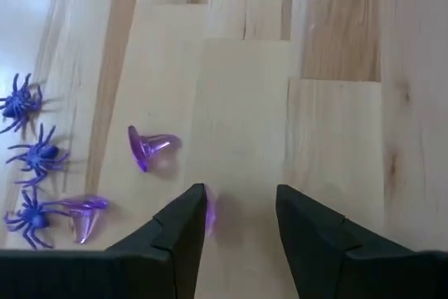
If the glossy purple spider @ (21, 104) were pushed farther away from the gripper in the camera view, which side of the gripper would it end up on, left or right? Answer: left
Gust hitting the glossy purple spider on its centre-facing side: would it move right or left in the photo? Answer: left
